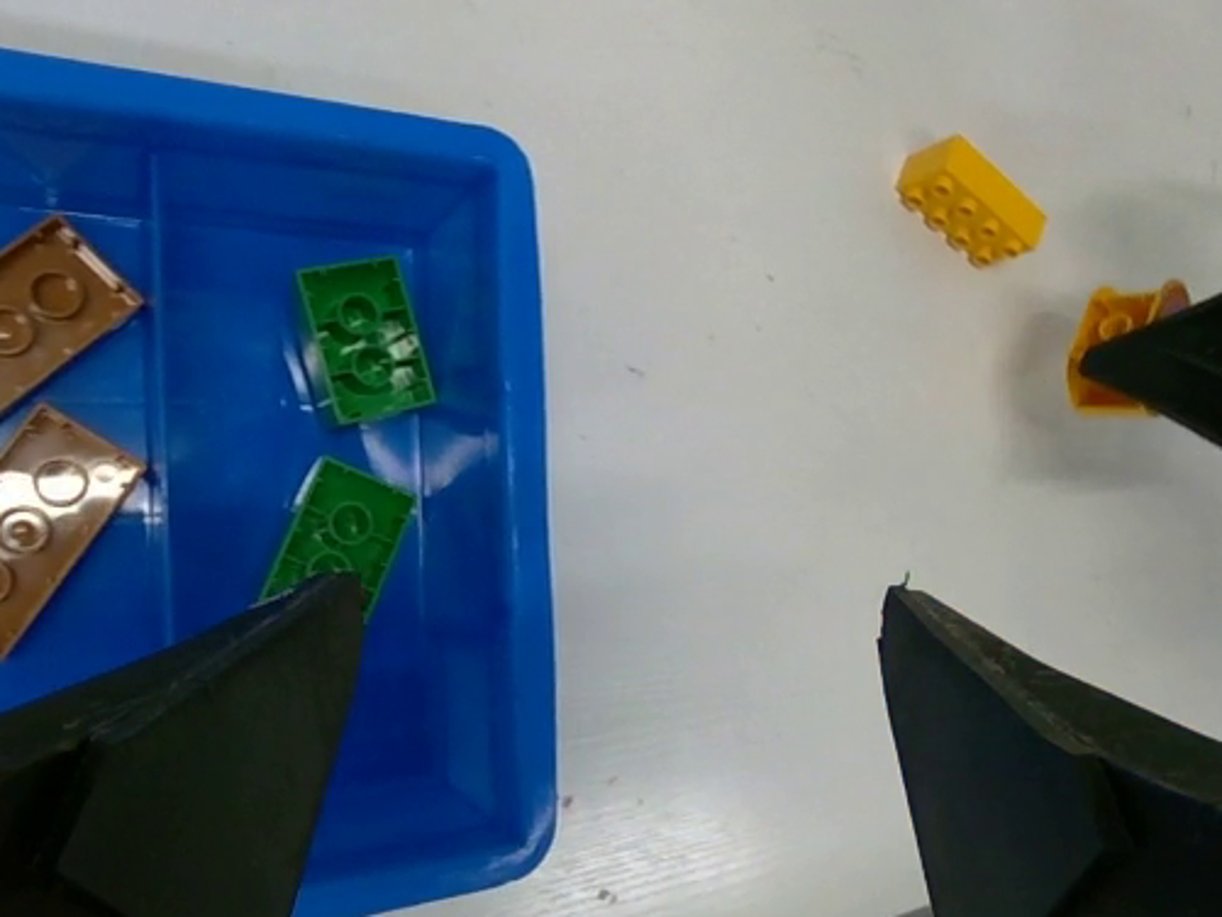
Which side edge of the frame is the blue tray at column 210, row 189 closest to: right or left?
Left
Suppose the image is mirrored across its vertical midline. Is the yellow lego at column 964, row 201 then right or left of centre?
Left
